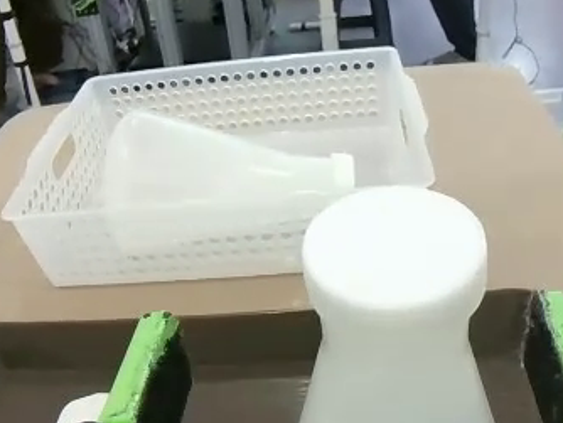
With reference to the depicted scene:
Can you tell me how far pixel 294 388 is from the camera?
33.9cm

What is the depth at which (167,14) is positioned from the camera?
2.204 meters

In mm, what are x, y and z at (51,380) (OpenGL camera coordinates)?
(-148, -108, -362)

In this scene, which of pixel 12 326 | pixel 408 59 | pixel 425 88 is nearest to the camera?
pixel 12 326

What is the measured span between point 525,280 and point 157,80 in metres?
0.357

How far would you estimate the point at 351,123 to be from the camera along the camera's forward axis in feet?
1.799

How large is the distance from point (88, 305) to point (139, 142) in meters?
0.121

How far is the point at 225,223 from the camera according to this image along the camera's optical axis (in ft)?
1.253

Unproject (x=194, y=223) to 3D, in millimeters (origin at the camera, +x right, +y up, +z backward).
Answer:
(-55, -8, -382)

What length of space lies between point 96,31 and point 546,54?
6.408 ft

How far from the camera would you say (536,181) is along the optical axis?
0.460 m

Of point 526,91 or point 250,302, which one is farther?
point 526,91

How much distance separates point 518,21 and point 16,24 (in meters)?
2.398

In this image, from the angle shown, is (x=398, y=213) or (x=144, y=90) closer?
(x=398, y=213)

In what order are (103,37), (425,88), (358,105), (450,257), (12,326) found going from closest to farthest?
(450,257) → (12,326) → (358,105) → (425,88) → (103,37)

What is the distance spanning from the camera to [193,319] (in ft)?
1.158

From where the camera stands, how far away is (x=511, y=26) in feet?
9.253

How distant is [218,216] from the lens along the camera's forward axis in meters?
0.379

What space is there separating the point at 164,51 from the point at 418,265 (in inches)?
90.72

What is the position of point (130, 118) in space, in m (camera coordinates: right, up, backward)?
(-0.105, 0.063, -0.413)

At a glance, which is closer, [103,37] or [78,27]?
[103,37]

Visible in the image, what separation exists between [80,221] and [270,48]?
8.528 feet

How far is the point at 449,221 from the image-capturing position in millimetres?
169
